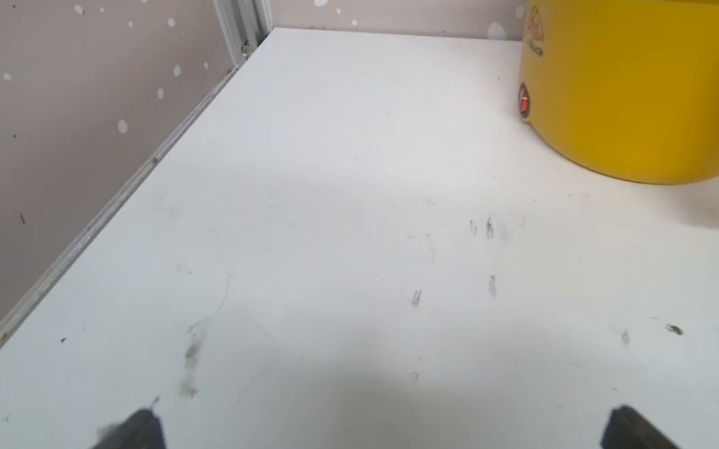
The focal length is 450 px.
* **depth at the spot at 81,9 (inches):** 13
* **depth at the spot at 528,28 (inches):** 11
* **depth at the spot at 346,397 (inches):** 8
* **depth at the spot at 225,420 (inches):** 8
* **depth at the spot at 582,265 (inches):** 9
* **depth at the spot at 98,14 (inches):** 13
